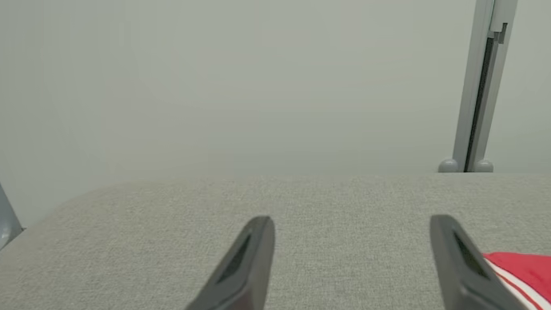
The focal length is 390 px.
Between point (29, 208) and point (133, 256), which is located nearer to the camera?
point (133, 256)

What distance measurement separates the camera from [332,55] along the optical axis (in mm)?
728

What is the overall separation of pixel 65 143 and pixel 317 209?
0.684 m

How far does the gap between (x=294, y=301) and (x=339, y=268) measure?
0.047m

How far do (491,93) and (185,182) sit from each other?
577 millimetres

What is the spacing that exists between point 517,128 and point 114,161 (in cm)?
83.0

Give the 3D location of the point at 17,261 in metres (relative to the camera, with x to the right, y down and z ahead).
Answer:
(-0.224, 0.096, 0.385)

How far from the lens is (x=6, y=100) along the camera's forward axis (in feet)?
2.856

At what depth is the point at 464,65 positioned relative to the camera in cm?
69.1

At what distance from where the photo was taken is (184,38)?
0.764m

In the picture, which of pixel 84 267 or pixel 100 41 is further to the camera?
pixel 100 41

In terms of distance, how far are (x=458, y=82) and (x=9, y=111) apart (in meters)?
0.872

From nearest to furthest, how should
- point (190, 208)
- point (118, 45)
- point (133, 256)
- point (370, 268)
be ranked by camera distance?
point (370, 268) < point (133, 256) < point (190, 208) < point (118, 45)

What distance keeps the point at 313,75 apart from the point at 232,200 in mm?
394

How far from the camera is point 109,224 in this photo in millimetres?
417

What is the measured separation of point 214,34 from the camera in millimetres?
752

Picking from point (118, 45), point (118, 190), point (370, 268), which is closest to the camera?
point (370, 268)

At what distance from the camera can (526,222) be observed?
0.322 metres

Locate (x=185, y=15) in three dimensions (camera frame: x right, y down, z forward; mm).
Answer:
(-147, -239, 747)

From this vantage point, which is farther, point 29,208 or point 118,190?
point 29,208

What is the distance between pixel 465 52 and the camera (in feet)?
2.232

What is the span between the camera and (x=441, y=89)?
2.346 feet

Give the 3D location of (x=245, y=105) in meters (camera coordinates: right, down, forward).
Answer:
(-0.052, -0.095, 0.795)
